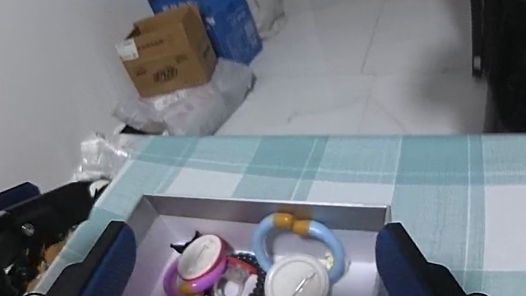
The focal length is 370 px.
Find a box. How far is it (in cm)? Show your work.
Location: (165, 55)
Endpoints: (126, 69), (207, 38)
Span in the image = sqrt((207 - 126)^2 + (69 - 38)^2) = 87 px
Actual span: about 28.6 cm
Distance from the camera = focal length * actual span / span in the image = 370 * 28.6 / 87 = 121.6 cm
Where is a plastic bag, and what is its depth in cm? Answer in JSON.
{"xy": [195, 109], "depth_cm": 110.3}
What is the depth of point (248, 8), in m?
1.424
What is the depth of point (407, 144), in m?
0.308
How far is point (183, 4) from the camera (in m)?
1.263
